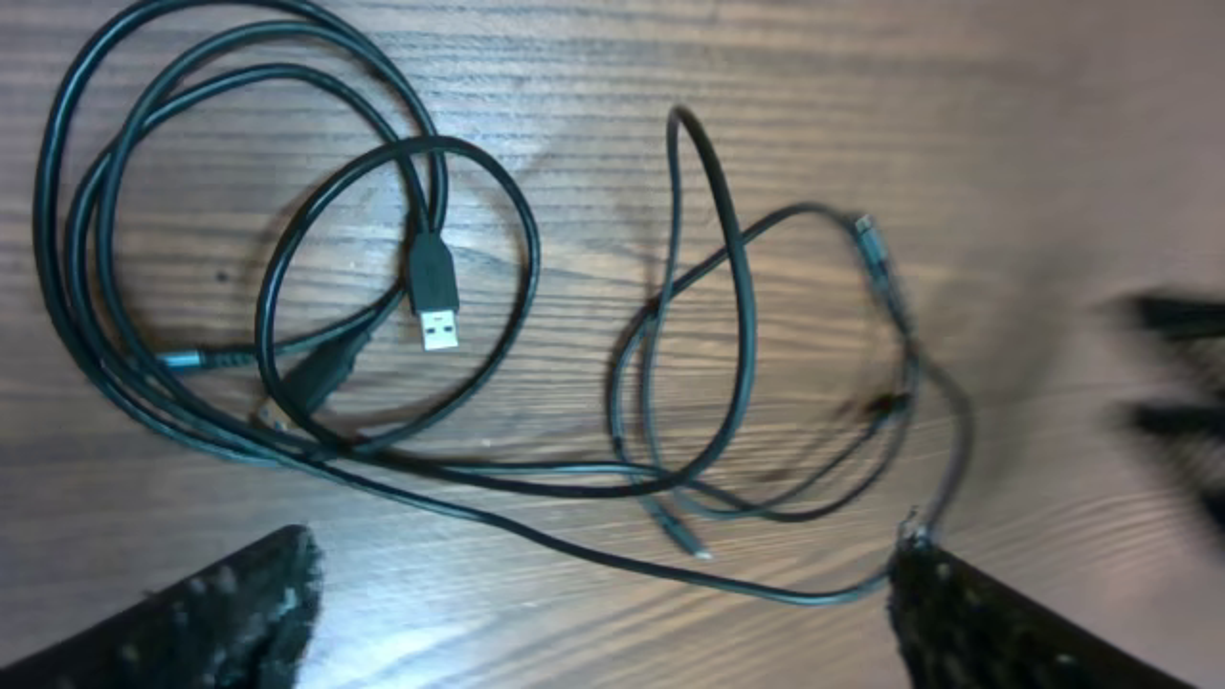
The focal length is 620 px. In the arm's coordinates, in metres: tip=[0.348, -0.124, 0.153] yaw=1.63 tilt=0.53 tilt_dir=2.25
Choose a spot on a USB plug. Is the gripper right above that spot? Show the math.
USB plug: at (431, 266)
Where the gripper would land: (432, 370)
Error right in the image ≈ -0.001 m
Error up in the image ≈ 0.040 m
Image right, in the arm's axes = (cos(yaw), sin(yaw)) = (cos(1.63), sin(1.63)) = (-0.059, 0.998)
Image up, in the arm's axes = (-sin(yaw), cos(yaw)) = (-0.998, -0.059)
Move = error right · image right + error up · image up = -0.001 · (-0.059, 0.998) + 0.040 · (-0.998, -0.059) = (-0.040, -0.003) m
New position = tip + move = (0.348, -0.124) + (-0.040, -0.003) = (0.308, -0.127) m
Distance to move = √((-0.040)² + (-0.003)²) = 0.040 m
Lined up (within 0.02 m)? 0.040 ≥ 0.02, so no
